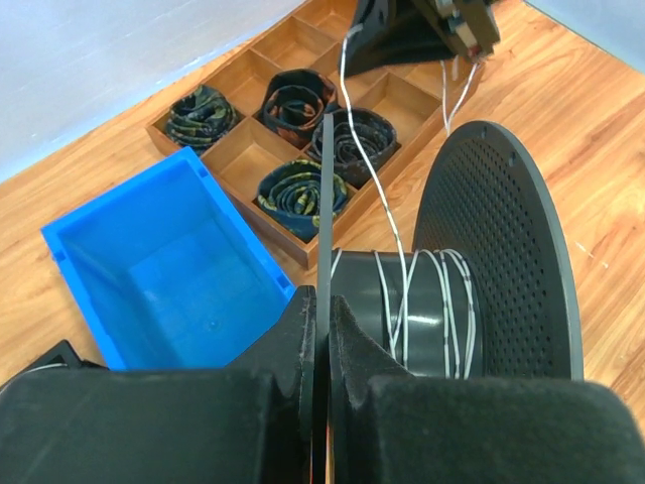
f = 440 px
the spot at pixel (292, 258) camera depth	0.486 metres
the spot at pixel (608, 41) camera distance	0.685 metres
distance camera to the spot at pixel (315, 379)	0.088 metres
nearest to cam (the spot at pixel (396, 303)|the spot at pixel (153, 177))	the spot at pixel (396, 303)
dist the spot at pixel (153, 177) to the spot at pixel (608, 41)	0.721 metres
